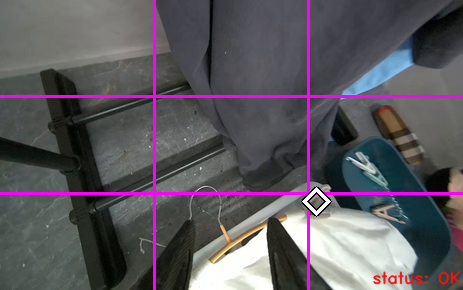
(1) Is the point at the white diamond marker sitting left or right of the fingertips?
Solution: right
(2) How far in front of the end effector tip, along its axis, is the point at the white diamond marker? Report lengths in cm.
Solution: 10.3
